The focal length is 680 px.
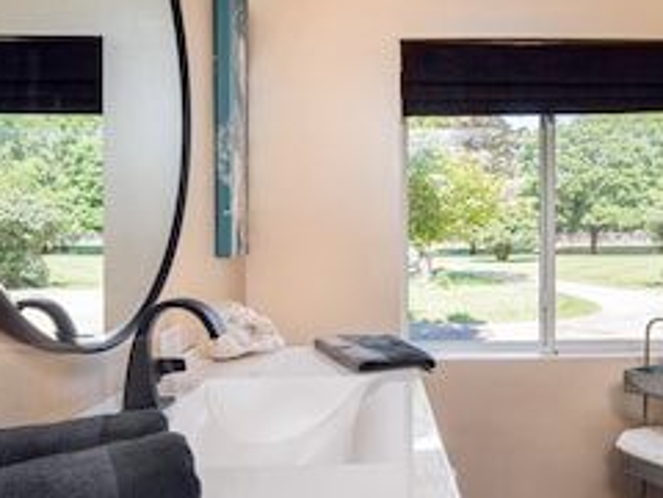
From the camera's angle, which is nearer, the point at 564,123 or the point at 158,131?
the point at 158,131

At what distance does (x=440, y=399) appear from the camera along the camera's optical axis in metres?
2.41

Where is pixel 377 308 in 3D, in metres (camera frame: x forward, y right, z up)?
(2.40, 0.18, -0.21)

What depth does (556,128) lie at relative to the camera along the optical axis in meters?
2.49

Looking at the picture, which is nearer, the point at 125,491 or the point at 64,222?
the point at 125,491

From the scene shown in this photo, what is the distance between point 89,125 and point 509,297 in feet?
6.05

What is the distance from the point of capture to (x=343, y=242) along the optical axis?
94.6 inches

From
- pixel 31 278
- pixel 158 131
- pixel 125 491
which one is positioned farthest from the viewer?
pixel 158 131

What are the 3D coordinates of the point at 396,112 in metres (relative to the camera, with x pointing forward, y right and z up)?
(2.38, 0.24, 0.49)

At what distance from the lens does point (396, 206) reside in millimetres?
2392

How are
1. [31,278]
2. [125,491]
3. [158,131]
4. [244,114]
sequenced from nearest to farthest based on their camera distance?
[125,491], [31,278], [158,131], [244,114]

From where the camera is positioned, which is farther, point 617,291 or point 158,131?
point 617,291

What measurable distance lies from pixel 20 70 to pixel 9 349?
0.35 m

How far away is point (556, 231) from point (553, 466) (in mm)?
860

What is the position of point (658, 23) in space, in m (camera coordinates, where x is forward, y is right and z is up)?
(2.33, 1.18, 0.81)

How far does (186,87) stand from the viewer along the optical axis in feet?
5.09

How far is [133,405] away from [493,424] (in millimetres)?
1677

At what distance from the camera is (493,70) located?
237 cm

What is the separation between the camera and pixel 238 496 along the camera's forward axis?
0.79m

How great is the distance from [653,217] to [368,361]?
5.03 ft

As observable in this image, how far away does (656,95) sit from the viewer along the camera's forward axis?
2350 millimetres

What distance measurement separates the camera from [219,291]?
2.05 metres

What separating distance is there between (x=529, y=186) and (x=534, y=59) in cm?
46
